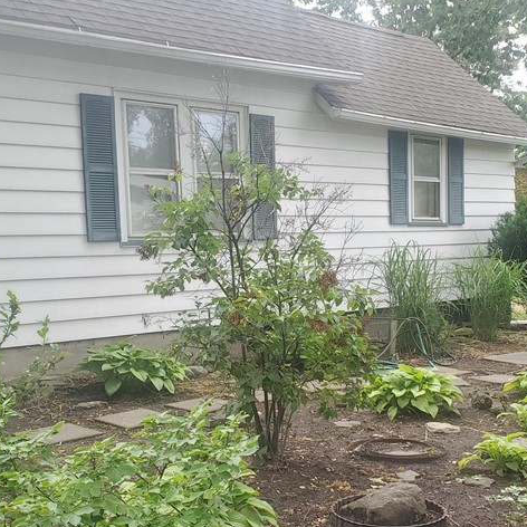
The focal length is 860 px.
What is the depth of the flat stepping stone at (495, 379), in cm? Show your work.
Endpoints: (469, 376), (516, 376)
True span ≈ 41.7 cm
Apparent span = 516 - 469 = 47 px
Distance = focal length · true span / apparent span = 860 · 41.7 / 47 = 763.0 cm
